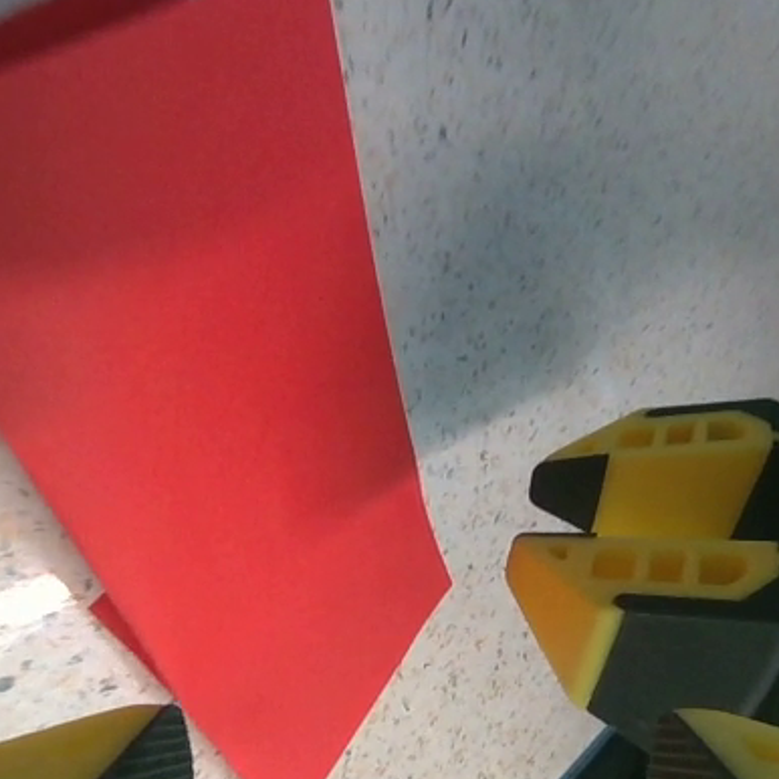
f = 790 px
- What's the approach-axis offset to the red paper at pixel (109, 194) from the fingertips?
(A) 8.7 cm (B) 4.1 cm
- (A) 8.7 cm
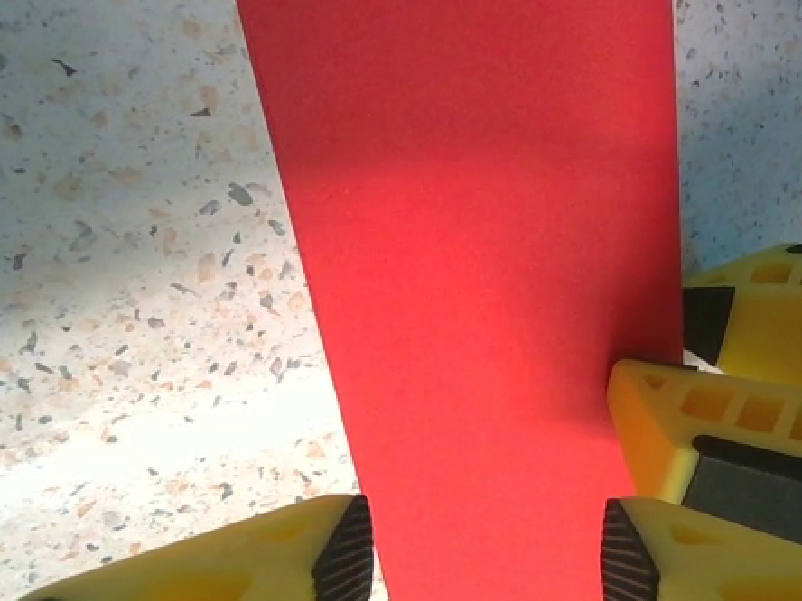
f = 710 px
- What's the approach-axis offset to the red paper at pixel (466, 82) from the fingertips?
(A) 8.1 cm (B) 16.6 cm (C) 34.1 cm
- (A) 8.1 cm
